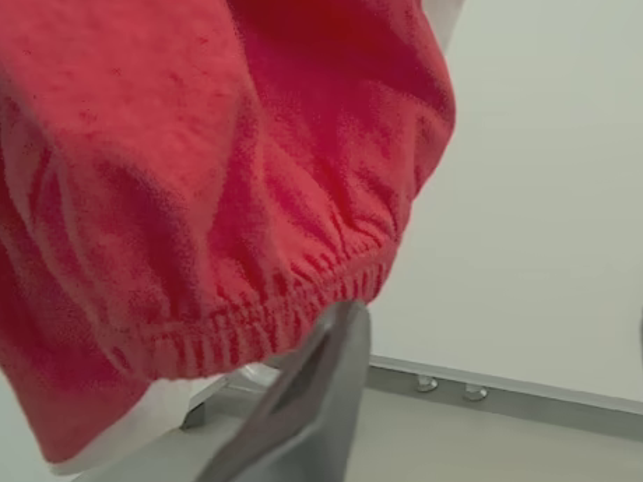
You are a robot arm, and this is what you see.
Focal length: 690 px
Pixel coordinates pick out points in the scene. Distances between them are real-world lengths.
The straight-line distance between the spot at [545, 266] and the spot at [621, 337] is 14 centimetres.
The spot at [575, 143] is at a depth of 81 centimetres.
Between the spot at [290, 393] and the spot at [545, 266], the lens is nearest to the spot at [290, 393].
